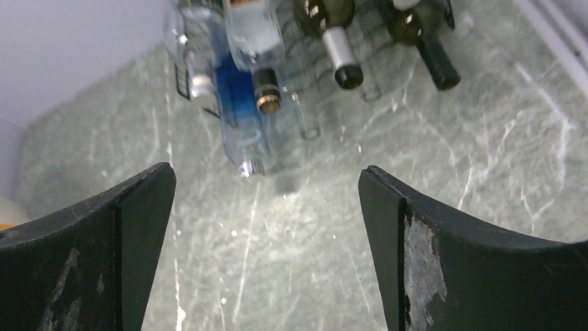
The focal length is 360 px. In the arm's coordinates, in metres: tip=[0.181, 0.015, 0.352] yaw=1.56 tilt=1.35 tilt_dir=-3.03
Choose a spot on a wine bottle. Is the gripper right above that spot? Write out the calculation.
Wine bottle: at (413, 25)
Where the gripper would land: (410, 258)
Gap right in the picture ≈ 0.055 m
Gap up in the picture ≈ 0.275 m
Picture right, in the arm's axes = (cos(yaw), sin(yaw)) = (cos(1.56), sin(1.56)) = (0.011, 1.000)
Picture up, in the arm's axes = (-sin(yaw), cos(yaw)) = (-1.000, 0.011)
Move = gap right × picture right + gap up × picture up = 0.055 × (0.011, 1.000) + 0.275 × (-1.000, 0.011) = (-0.274, 0.058) m
Target = tip + move = (0.181, 0.015) + (-0.274, 0.058) = (-0.093, 0.073) m
Length of the move = √((-0.274)² + 0.058²) = 0.280 m
Lined up (within 0.02 m)? 0.280 ≥ 0.02, so no
